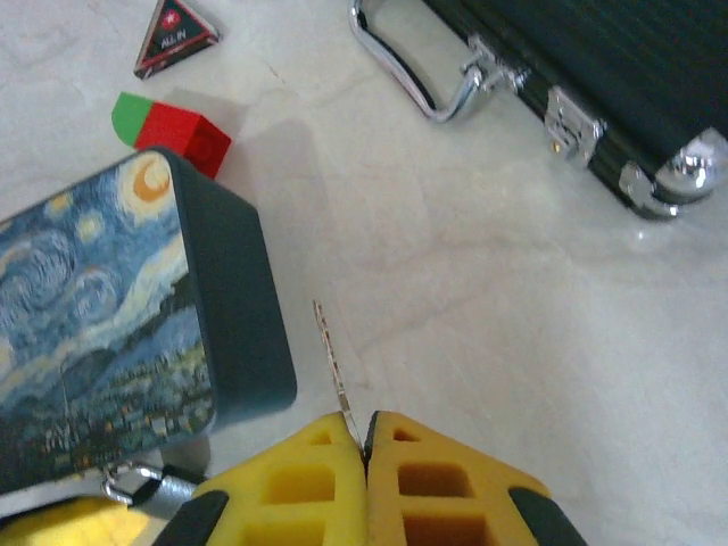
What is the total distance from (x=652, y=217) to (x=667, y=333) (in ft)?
0.17

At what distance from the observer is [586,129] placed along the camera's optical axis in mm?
169

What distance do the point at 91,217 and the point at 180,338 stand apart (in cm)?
7.8

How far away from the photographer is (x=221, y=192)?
8.90 inches

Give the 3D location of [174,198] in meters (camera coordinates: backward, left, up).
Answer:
(-0.189, 0.078, 0.032)

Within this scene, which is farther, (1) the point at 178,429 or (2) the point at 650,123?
(1) the point at 178,429

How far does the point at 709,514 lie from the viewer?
17.4 centimetres

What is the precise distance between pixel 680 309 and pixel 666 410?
43mm

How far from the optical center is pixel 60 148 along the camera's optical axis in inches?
13.02

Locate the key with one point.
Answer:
[332,363]

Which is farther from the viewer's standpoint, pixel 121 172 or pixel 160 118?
pixel 160 118

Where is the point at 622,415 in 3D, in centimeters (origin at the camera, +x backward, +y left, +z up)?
(-18.9, -11.3, -6.0)

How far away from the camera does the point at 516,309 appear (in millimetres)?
210

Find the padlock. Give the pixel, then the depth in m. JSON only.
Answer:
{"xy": [159, 496], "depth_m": 0.218}

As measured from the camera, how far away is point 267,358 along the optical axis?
213 mm

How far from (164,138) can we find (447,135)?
161 millimetres

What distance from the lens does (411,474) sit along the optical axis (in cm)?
7.3

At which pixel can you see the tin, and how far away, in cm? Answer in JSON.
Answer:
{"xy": [101, 330], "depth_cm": 18.9}

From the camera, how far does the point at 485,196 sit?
225mm

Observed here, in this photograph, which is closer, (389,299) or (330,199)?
(389,299)
